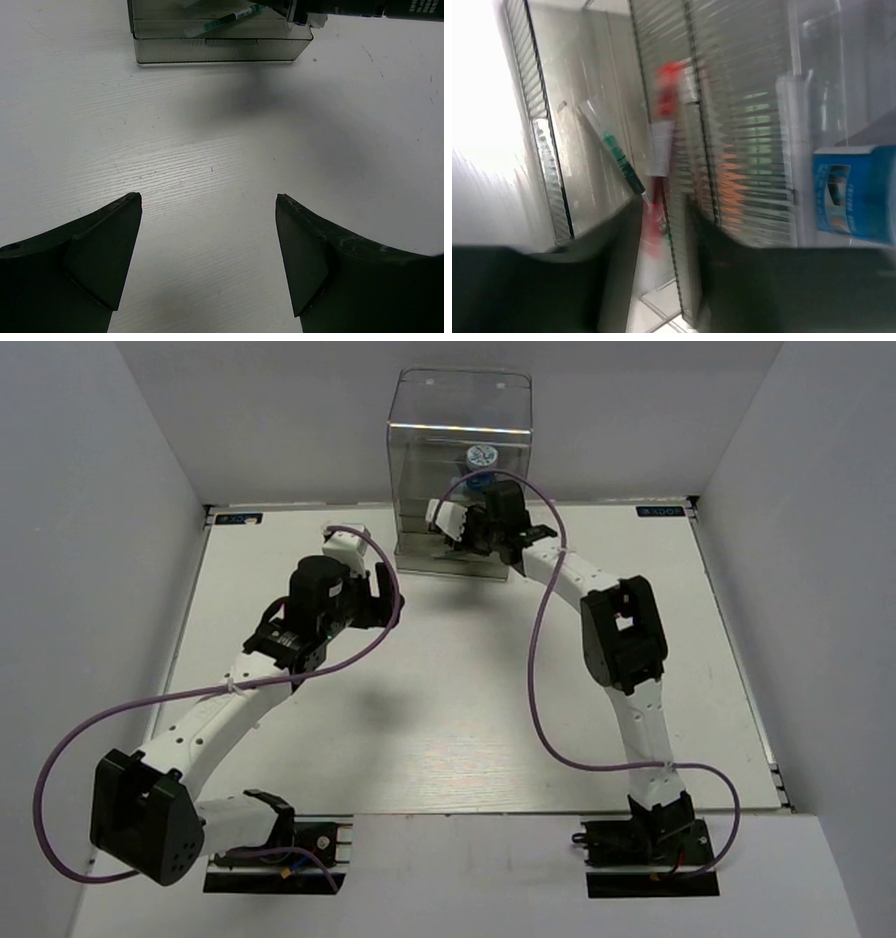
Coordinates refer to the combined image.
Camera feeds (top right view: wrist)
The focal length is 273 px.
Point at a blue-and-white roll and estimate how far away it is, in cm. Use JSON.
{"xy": [854, 194], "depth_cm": 16.7}
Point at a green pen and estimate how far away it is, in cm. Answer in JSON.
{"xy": [618, 156], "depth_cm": 21.3}
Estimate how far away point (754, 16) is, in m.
0.107
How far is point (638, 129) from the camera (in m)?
0.239
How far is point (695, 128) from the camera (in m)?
0.144
